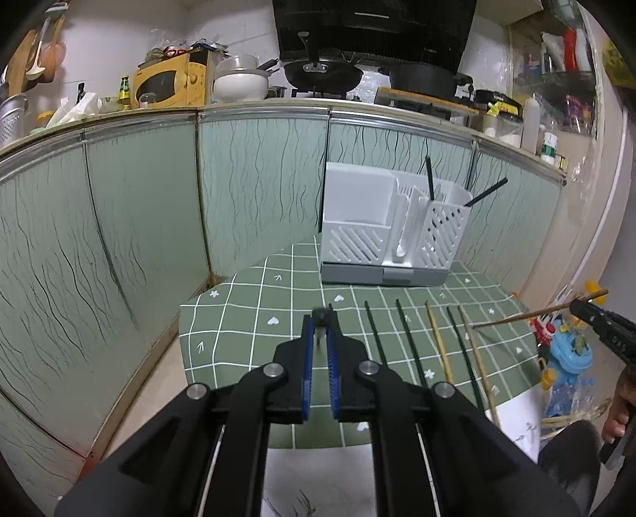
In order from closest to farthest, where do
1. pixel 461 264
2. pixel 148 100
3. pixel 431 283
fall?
pixel 431 283, pixel 461 264, pixel 148 100

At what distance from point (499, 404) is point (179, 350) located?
3.019ft

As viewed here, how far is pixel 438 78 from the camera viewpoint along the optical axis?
63.7cm

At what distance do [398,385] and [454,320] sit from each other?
34.5 centimetres

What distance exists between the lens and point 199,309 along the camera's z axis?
32.8 cm

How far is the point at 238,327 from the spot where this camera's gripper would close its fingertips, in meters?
0.210

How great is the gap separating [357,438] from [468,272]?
0.445 metres

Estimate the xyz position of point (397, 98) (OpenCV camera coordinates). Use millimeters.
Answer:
(305, -630, 740)

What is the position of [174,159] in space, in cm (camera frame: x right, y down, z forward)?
(-44.9, -32.7, 62.2)

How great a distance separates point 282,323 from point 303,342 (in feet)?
0.771

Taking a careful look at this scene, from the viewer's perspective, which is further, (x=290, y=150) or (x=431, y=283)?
(x=290, y=150)

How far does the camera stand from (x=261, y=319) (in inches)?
12.80

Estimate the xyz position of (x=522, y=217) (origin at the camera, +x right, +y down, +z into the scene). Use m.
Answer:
(0.720, -0.162, 0.623)

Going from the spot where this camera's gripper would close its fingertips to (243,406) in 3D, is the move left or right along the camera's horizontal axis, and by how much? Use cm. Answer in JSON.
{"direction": "left", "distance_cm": 2.1}

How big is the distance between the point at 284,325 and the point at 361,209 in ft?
0.670

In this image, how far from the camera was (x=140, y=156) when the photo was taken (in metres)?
0.478

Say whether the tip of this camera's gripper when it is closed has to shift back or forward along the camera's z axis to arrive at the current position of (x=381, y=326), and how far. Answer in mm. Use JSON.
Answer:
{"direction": "forward", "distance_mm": 202}

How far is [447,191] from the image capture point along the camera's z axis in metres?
0.397

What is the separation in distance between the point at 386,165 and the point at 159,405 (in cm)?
102.1

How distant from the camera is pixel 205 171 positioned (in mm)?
757

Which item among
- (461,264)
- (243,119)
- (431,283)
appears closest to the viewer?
(431,283)

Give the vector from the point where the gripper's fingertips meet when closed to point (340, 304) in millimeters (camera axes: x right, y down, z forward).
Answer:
(36, 27, 237)

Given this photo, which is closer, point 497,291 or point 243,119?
point 497,291

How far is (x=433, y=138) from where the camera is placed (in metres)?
0.591

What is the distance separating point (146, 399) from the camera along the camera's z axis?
1.810ft

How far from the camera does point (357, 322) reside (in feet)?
1.103

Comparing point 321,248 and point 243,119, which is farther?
point 243,119
